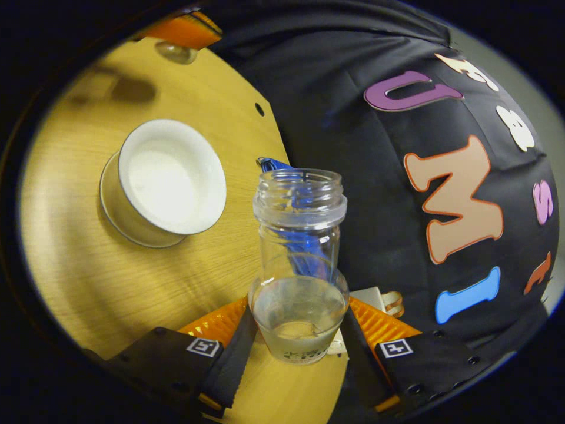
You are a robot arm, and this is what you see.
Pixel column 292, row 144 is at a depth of 64.2 centimetres.
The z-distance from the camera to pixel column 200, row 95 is 30.5 centimetres.
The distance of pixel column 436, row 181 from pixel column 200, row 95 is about 65.6 centimetres.
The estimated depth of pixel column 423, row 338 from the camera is 5.3 centimetres.
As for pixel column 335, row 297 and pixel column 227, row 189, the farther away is pixel column 227, row 189.
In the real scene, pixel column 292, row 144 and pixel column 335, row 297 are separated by 63.9 centimetres, point to point.
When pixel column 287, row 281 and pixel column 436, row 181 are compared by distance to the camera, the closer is pixel column 287, row 281.
